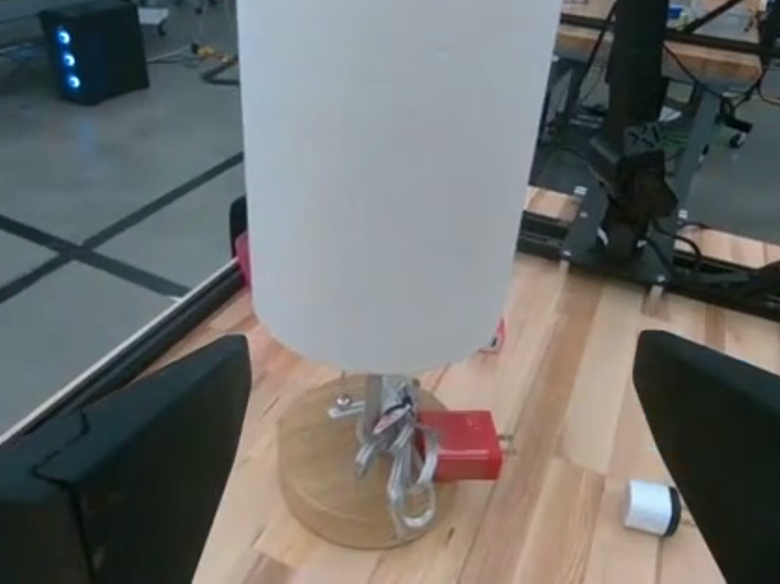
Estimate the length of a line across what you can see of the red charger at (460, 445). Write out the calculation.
Real span ~ 4.9 cm
Edge pixels: (460, 411), (460, 480)
Apparent span = 480 - 411 = 69 px
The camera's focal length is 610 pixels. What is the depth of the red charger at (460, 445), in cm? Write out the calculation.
Depth = focal length * real span / apparent span = 610 * 4.9 / 69 = 43.3 cm
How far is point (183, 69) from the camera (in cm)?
424.8
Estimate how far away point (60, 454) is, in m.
0.064
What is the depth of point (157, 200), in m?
2.653
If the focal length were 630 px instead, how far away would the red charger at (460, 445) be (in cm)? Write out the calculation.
Depth = focal length * real span / apparent span = 630 * 4.9 / 69 = 44.7 cm
